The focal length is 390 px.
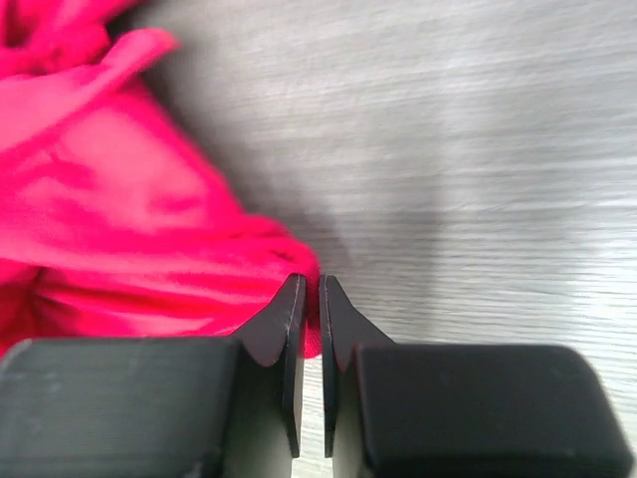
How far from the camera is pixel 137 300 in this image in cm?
18.9

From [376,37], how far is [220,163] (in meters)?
0.09

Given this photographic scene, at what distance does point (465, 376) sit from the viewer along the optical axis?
3.3 cm

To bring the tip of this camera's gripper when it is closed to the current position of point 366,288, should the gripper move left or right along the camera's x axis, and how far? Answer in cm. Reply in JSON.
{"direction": "right", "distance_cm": 2.3}

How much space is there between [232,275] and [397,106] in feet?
0.32

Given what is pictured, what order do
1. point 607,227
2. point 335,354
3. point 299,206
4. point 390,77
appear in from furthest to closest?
point 299,206
point 390,77
point 607,227
point 335,354

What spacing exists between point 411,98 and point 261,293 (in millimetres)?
100

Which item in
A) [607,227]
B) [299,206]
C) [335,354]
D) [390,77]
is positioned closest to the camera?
[335,354]

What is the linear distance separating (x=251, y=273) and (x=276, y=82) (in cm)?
8.6

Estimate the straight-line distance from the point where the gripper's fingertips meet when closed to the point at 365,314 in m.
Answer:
0.03

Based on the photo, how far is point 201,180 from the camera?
0.552 ft

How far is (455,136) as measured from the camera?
0.15 metres

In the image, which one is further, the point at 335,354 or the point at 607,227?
the point at 607,227

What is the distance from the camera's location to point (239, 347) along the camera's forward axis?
42 millimetres

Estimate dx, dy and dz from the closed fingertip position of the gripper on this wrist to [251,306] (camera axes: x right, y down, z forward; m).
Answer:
(-0.027, 0.012, 0.022)

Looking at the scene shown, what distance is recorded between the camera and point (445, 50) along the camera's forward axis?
0.480ft

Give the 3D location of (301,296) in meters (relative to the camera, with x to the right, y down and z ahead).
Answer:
(-0.006, 0.018, 0.122)

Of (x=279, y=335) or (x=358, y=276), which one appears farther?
(x=358, y=276)

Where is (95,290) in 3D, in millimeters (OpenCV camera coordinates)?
(-113, 26, 194)

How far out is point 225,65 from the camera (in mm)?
183

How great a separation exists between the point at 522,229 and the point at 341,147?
0.254 ft

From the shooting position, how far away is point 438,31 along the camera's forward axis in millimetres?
147

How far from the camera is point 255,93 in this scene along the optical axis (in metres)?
0.18

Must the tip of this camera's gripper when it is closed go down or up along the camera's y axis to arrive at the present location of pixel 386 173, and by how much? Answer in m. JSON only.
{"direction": "up", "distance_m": 0.044}

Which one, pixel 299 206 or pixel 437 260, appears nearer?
pixel 437 260

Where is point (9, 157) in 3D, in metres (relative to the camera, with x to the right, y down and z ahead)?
(-0.135, -0.035, 0.167)

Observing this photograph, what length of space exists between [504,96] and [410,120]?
0.03 metres
